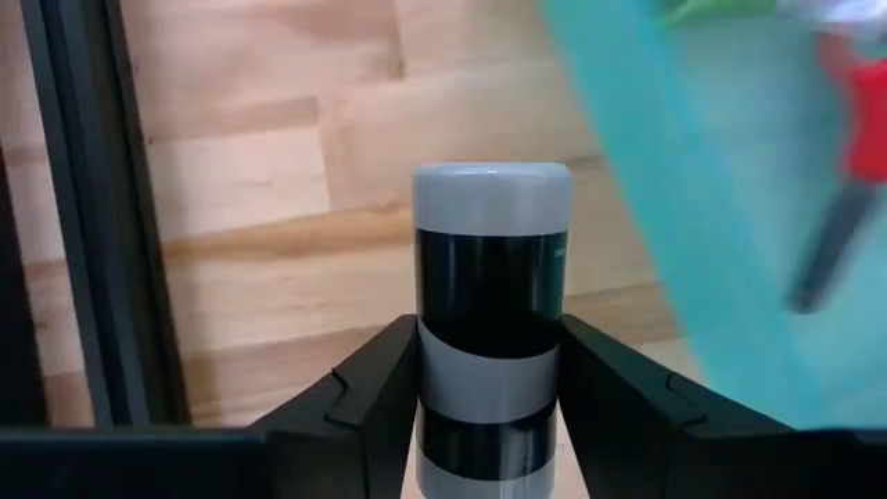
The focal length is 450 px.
Projected onto the approach axis, the distance from the fingertips to the green tray at (693, 208) comes to 2.5 in.
To reach the black frame rail at (83, 208), the hand has to go left.
From the end effector fingertips to the small black paint bottle at (494, 319) it is 1.0 in.
